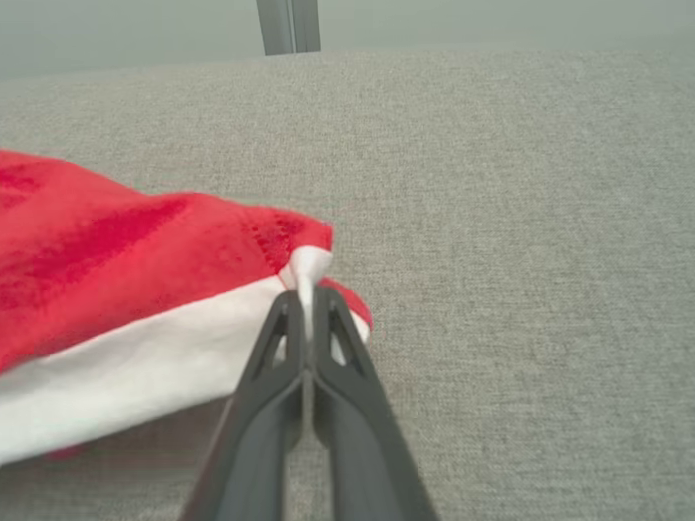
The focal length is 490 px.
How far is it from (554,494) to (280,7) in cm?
60.7

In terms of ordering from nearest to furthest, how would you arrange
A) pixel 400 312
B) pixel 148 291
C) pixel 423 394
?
pixel 148 291 → pixel 423 394 → pixel 400 312

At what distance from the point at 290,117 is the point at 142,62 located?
18.67 inches

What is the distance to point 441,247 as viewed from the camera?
19.5 centimetres

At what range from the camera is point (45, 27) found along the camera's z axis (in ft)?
1.958

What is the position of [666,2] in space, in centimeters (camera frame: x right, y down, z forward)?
(36.0, -29.3, 59.4)

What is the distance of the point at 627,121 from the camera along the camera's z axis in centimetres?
25.9

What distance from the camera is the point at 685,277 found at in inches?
7.32

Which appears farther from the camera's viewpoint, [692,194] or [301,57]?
[301,57]

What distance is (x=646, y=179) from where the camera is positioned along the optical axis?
0.225m

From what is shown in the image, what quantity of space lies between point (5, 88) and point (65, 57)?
1.154ft

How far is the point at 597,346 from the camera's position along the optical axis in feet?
0.545

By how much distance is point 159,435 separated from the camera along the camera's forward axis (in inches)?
5.67

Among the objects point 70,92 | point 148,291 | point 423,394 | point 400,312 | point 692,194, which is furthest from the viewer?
point 70,92

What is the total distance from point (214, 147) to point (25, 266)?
156 mm

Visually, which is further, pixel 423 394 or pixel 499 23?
pixel 499 23

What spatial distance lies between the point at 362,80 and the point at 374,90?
0.65 inches

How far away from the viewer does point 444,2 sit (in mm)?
600

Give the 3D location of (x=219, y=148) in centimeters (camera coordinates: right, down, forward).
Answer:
(-6.5, -5.7, 24.7)

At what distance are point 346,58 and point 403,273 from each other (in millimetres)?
211

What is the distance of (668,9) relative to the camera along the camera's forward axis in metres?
0.598

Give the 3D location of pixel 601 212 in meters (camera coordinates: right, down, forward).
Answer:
(0.101, -0.019, 0.210)

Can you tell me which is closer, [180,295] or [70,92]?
[180,295]
